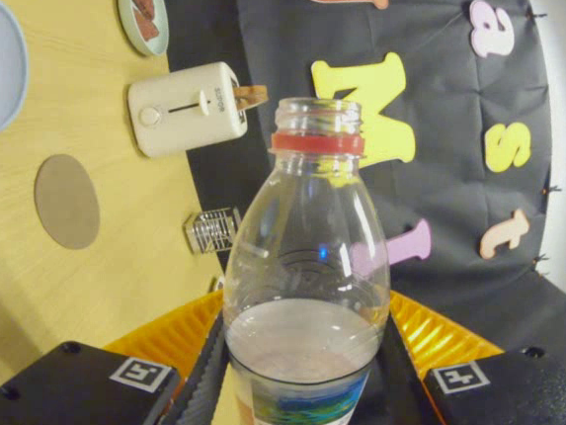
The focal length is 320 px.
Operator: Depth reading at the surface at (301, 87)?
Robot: approx. 76.5 cm
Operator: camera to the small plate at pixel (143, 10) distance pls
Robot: approx. 44.7 cm
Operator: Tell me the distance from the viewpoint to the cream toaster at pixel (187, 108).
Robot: approx. 39.9 cm
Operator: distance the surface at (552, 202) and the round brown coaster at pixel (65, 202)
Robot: approx. 174.7 cm
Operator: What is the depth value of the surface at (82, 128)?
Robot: approx. 28.7 cm
